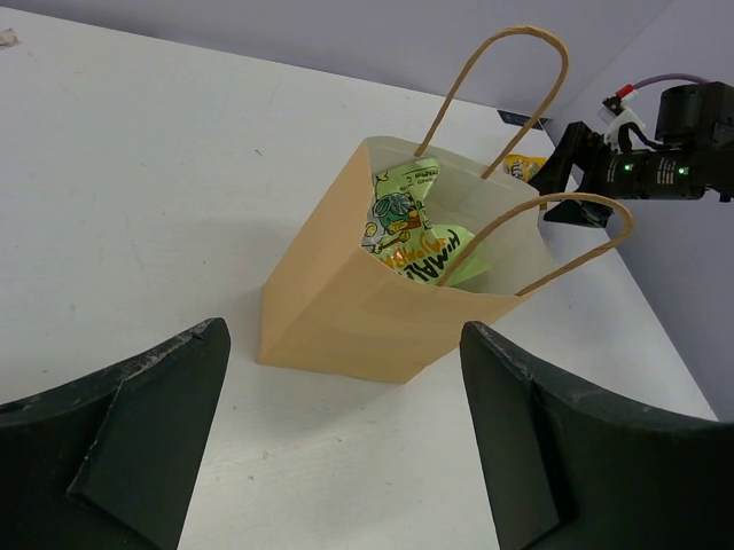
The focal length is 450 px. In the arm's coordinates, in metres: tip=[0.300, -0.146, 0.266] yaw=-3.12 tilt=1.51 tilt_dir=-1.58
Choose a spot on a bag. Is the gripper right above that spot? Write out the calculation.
Bag: pixel (342, 314)
Going straight down, the gripper lands at: (205, 477)
Error right in the picture ≈ 0.047 m
Error up in the picture ≈ 0.078 m
Picture right, in the arm's axes = (cos(yaw), sin(yaw)) = (cos(-3.12), sin(-3.12)) = (-1.000, -0.022)
Picture up, in the arm's axes = (-sin(yaw), cos(yaw)) = (0.022, -1.000)
Move = error right × picture right + error up × picture up = 0.047 × (-1.000, -0.022) + 0.078 × (0.022, -1.000) = (-0.045, -0.079) m
Goal = tip + move = (0.300, -0.146) + (-0.045, -0.079) = (0.255, -0.225) m
Distance to move = √((-0.045)² + (-0.079)²) = 0.091 m
Lined up (within 0.02 m)? 0.091 ≥ 0.02, so no
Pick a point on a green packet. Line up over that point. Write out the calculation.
Green packet: pixel (414, 246)
Going straight down, the gripper lands at: (205, 477)
Error right in the picture ≈ 0.087 m
Error up in the picture ≈ 0.126 m
Picture right, in the arm's axes = (cos(yaw), sin(yaw)) = (cos(-3.12), sin(-3.12)) = (-1.000, -0.022)
Picture up, in the arm's axes = (-sin(yaw), cos(yaw)) = (0.022, -1.000)
Move = error right × picture right + error up × picture up = 0.087 × (-1.000, -0.022) + 0.126 × (0.022, -1.000) = (-0.084, -0.128) m
Goal = tip + move = (0.300, -0.146) + (-0.084, -0.128) = (0.216, -0.274) m
Distance to move = √((-0.084)² + (-0.128)²) = 0.153 m
Lined up before the move (within 0.02 m)? 0.153 ≥ 0.02, so no
